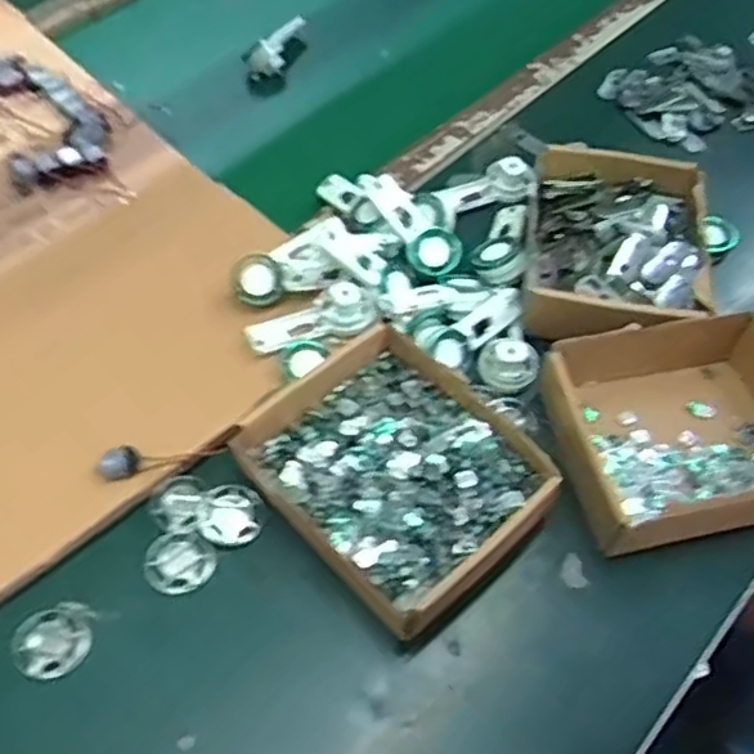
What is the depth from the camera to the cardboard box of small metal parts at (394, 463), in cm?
53.2
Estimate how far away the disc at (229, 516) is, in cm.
52.7
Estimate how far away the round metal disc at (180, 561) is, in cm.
51.1
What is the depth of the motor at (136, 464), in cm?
53.2
